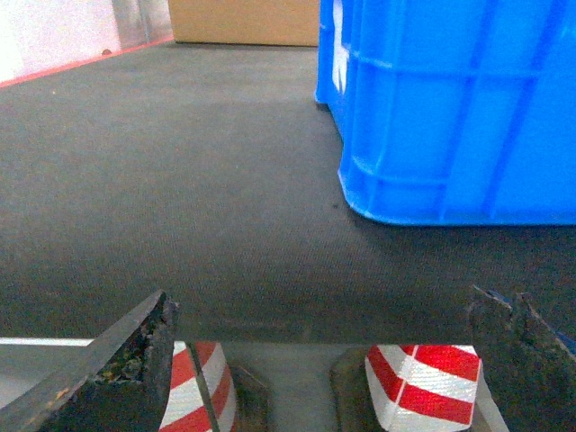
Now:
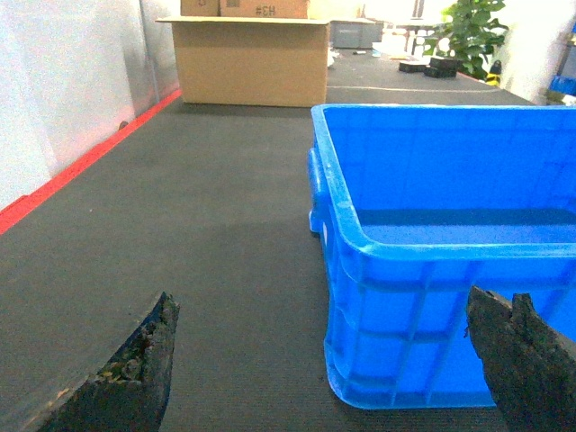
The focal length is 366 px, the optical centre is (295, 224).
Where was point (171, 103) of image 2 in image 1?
[162, 42]
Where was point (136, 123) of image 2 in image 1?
[121, 52]
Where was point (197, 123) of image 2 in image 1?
[189, 51]
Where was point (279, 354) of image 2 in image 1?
[278, 186]
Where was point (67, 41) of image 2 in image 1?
out of view
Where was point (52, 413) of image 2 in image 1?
on the gripper
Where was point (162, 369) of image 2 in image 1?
on the gripper
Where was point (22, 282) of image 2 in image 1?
out of view
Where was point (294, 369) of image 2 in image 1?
[299, 198]
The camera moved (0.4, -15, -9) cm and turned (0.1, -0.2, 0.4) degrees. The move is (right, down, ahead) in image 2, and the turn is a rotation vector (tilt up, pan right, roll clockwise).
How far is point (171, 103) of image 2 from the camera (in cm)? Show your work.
In image 1: (162, 42)
Lens distortion: small
With the camera's turn undone = (162, 42) rotated by (-0.1, 0.2, -0.4) degrees = (162, 44)
Disparity in y = 44 - 103 = -59 px
Pixels from centre = 44 - 224 = -180 px
Depth = (focal length * move down - pixels from centre * move ahead) / disparity = (366 * (-15) - (-180) * (-9)) / (-59) = (-5490 - 1620) / (-59) = -7110 / (-59) = 120.5 cm
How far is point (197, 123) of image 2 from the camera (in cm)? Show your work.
In image 1: (189, 51)
Lens distortion: small
With the camera's turn undone = (189, 51) rotated by (-0.1, 0.2, -0.4) degrees = (189, 53)
Disparity in y = 53 - 123 = -70 px
Pixels from centre = 53 - 224 = -171 px
Depth = (focal length * move down - pixels from centre * move ahead) / disparity = (366 * (-15) - (-171) * (-9)) / (-70) = (-5490 - 1539) / (-70) = -7029 / (-70) = 100.4 cm
